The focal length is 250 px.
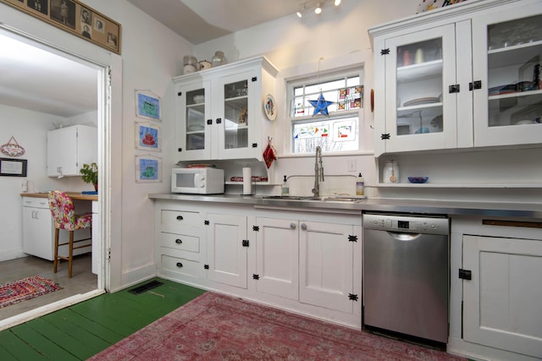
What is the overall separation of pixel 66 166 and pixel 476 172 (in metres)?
5.29

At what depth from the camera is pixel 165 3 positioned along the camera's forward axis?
252 centimetres

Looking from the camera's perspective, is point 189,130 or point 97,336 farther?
point 189,130

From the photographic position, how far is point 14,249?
11.7 feet

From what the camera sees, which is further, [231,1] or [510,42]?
[231,1]

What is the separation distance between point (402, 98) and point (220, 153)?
178 cm

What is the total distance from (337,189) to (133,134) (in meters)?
2.14

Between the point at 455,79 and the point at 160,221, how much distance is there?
293cm

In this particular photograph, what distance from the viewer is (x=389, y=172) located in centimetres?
213

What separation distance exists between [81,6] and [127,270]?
2.41 m

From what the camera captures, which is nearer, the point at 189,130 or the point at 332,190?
the point at 332,190

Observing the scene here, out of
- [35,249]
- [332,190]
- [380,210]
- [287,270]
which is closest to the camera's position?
[380,210]

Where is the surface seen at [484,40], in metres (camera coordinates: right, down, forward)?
(1.43, -0.94, 1.66)

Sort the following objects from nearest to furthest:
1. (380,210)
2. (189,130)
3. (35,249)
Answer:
(380,210)
(189,130)
(35,249)

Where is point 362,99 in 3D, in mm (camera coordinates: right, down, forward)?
(883, -781, 2387)

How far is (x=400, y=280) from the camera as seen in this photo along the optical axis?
5.30ft

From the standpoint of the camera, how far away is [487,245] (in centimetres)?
147

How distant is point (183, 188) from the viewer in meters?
2.73

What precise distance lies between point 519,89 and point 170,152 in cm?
316

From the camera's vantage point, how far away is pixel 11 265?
10.6 feet

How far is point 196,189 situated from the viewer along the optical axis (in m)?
2.63

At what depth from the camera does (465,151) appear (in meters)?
1.92

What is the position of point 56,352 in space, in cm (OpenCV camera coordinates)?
(-133, 107, 154)
